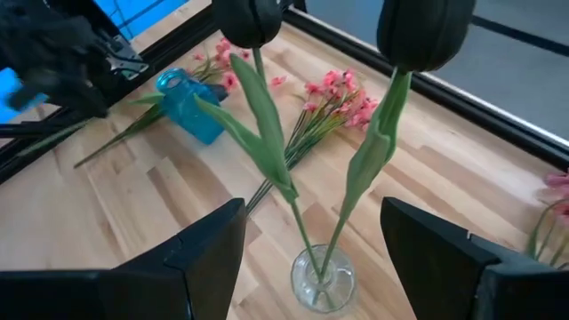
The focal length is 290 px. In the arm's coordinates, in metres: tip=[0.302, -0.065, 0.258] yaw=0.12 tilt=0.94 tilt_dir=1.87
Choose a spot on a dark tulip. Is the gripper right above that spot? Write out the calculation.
Dark tulip: at (423, 25)
Going straight down, the gripper lands at: (356, 298)
Gap right in the picture ≈ 0.044 m
Gap up in the picture ≈ 0.048 m
Picture right, in the arm's axes = (cos(yaw), sin(yaw)) = (cos(0.12), sin(0.12)) = (0.993, 0.120)
Picture up, in the arm's axes = (-sin(yaw), cos(yaw)) = (-0.120, 0.993)
Move = gap right · picture right + gap up · picture up = 0.044 · (0.993, 0.120) + 0.048 · (-0.120, 0.993) = (0.038, 0.053) m
New position = tip + move = (0.302, -0.065) + (0.038, 0.053) = (0.340, -0.012) m
Distance to move = √(0.038² + 0.053²) = 0.065 m
Lined up (within 0.02 m)? 0.065 ≥ 0.02, so no
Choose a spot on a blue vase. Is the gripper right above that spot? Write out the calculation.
Blue vase: at (176, 84)
Going straight down, the gripper lands at: (356, 298)
Gap right in the picture ≈ -0.207 m
Gap up in the picture ≈ 0.261 m
Picture right, in the arm's axes = (cos(yaw), sin(yaw)) = (cos(0.12), sin(0.12)) = (0.993, 0.120)
Picture up, in the arm's axes = (-sin(yaw), cos(yaw)) = (-0.120, 0.993)
Move = gap right · picture right + gap up · picture up = -0.207 · (0.993, 0.120) + 0.261 · (-0.120, 0.993) = (-0.237, 0.234) m
New position = tip + move = (0.302, -0.065) + (-0.237, 0.234) = (0.065, 0.169) m
Distance to move = √((-0.237)² + 0.234²) = 0.333 m
Lined up (within 0.02 m)? 0.333 ≥ 0.02, so no
